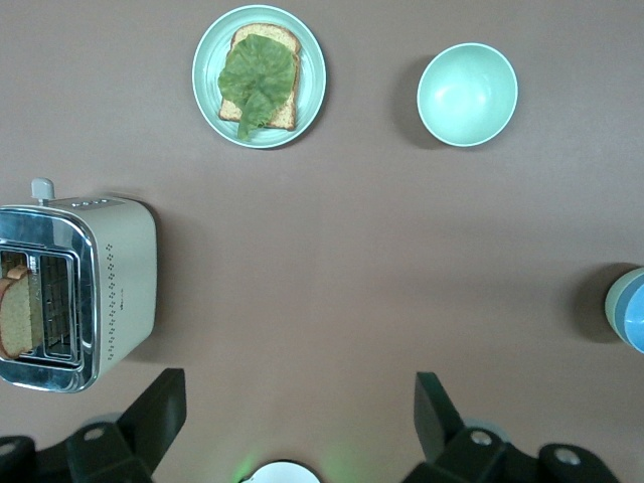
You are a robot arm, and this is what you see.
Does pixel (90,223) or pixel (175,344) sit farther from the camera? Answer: pixel (175,344)
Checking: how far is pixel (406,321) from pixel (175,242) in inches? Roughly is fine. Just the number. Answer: 16
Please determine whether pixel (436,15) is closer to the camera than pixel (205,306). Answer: Yep.
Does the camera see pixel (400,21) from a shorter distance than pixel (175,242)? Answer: Yep.
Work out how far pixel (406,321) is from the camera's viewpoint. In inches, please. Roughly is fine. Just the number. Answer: 26
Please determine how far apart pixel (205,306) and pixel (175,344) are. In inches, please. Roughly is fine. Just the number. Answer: 4
